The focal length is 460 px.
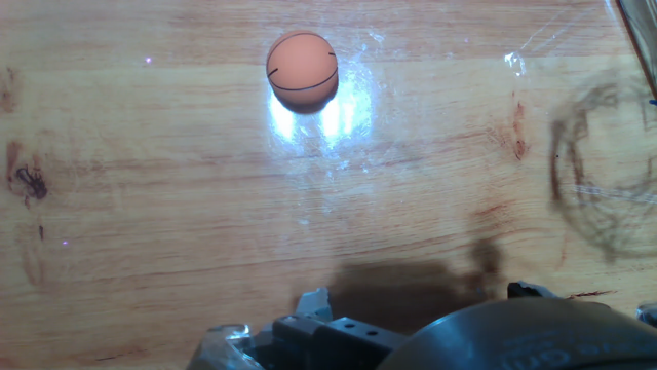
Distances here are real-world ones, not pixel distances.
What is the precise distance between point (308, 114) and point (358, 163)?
0.064 meters

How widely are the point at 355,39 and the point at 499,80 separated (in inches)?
5.33

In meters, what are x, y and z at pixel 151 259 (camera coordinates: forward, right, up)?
(0.429, -0.169, -0.065)

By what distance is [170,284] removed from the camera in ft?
1.409

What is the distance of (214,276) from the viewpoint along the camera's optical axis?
0.429m

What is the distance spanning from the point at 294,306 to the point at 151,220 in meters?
0.153

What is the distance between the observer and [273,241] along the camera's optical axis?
428 millimetres

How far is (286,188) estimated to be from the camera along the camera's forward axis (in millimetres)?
426

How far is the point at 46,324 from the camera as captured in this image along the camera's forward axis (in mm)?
430

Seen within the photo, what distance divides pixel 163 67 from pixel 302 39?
14.0cm

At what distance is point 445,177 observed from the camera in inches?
16.75

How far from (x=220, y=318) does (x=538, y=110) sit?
1.140 ft

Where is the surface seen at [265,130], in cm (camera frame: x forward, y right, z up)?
(42.5, -6.4, 5.3)

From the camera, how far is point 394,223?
0.427m

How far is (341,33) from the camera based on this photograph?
0.422 m

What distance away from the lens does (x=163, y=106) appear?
424 millimetres

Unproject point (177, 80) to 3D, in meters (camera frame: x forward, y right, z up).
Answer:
(0.423, -0.144, 0.098)

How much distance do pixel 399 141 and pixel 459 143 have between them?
54 mm
